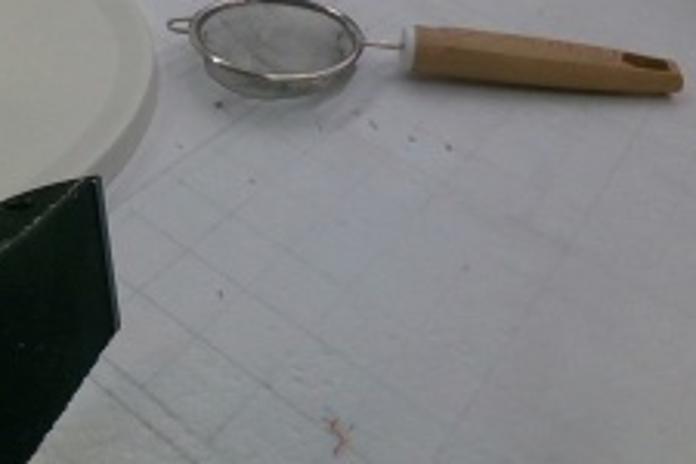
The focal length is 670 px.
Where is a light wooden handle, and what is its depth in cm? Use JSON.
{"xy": [456, 54], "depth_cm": 27.8}
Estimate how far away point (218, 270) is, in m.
0.20
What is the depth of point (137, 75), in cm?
25.2
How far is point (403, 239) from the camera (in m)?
0.22
